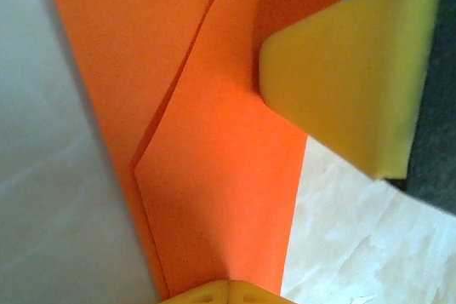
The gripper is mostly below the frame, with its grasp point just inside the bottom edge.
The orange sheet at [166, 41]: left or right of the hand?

Left

